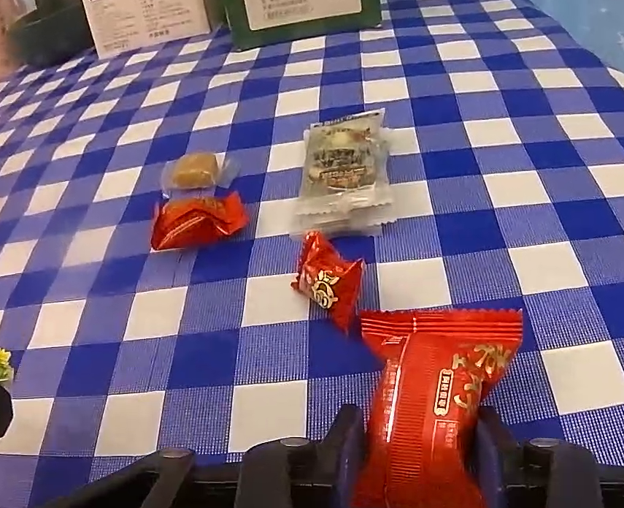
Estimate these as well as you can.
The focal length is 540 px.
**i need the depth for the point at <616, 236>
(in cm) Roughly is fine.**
About 21 cm

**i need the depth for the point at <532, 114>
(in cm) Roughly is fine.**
About 29 cm

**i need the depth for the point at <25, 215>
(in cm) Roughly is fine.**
About 32 cm

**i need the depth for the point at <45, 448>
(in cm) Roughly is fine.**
About 19 cm

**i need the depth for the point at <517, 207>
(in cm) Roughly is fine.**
About 24 cm

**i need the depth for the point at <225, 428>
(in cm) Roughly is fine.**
About 18 cm

